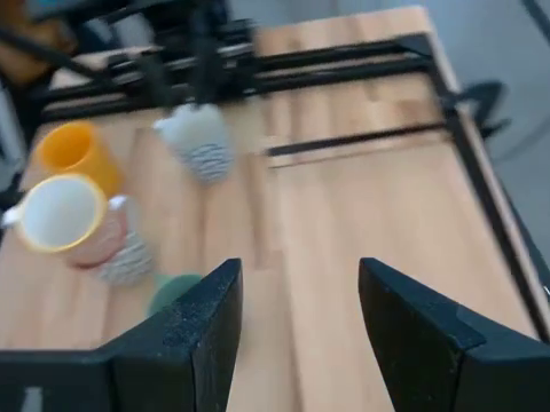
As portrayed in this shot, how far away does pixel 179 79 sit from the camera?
48.9 centimetres

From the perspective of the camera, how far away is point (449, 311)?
72 mm

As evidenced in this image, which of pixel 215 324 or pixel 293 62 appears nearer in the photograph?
pixel 215 324

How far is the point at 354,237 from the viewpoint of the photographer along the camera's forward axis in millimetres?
364

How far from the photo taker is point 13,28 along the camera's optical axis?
1.857ft

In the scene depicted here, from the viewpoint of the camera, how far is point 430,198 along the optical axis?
0.378m

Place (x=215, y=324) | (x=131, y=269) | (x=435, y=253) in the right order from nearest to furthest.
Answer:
(x=215, y=324)
(x=435, y=253)
(x=131, y=269)

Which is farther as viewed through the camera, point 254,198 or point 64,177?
point 254,198

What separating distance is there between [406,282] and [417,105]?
1.989ft

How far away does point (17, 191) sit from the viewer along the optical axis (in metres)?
0.622

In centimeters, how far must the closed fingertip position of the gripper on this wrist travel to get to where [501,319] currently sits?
28.8

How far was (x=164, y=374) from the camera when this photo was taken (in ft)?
0.156

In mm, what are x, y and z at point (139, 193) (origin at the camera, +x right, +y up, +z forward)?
(-222, 20, 600)

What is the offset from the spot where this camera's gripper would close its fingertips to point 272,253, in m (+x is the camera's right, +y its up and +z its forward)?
(-0.013, -0.048, 0.416)

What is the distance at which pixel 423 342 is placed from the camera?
71 millimetres

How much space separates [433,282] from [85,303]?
454mm

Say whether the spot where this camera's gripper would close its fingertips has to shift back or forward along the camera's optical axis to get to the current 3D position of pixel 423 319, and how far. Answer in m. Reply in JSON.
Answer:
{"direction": "back", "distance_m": 0.039}

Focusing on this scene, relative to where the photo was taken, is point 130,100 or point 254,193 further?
point 130,100

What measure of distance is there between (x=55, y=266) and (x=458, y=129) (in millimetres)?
646

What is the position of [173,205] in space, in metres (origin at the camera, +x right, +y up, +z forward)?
(-0.160, 0.001, 0.582)

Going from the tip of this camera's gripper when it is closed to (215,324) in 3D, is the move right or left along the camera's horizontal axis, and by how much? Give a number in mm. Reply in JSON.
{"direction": "left", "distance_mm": 20}

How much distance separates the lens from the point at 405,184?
389 millimetres

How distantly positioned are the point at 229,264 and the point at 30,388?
0.215 feet

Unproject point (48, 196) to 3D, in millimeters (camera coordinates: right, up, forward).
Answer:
(-239, 10, 385)

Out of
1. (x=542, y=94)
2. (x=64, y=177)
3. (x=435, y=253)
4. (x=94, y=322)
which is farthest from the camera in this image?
(x=542, y=94)

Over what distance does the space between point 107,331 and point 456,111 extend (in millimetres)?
610

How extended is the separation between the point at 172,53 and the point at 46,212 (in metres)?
0.238
